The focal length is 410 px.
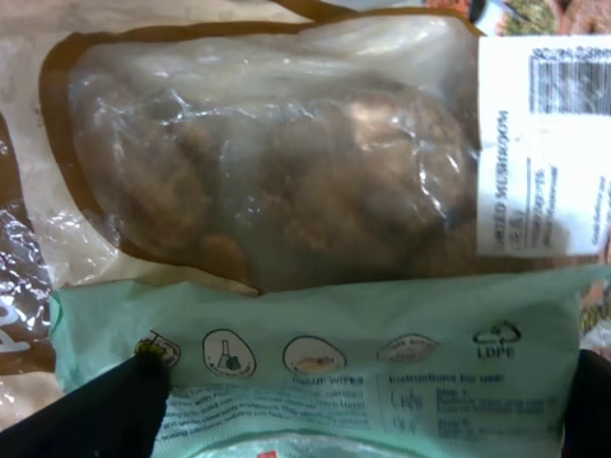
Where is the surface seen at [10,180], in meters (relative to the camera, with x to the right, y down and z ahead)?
(-0.067, -0.011, 0.100)

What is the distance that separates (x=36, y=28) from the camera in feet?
0.327

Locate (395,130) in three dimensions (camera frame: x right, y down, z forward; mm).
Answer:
(21, -23, 94)

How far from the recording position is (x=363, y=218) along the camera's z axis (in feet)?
0.322

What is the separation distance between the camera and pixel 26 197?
10.1cm

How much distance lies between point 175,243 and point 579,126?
99 millimetres

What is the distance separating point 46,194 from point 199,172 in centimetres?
3.6

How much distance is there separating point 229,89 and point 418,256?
0.060 metres

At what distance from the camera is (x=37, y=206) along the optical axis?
102mm

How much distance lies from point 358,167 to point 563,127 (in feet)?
0.156

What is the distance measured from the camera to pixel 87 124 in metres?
0.100

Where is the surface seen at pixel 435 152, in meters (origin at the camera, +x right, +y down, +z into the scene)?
(0.031, -0.018, 0.094)

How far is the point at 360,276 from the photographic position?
0.334 ft

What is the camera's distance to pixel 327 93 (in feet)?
0.315

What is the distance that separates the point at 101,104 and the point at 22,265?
43 mm

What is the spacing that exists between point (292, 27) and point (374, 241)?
5.5cm

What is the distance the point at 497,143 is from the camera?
9.1 cm

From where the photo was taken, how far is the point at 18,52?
0.099 metres
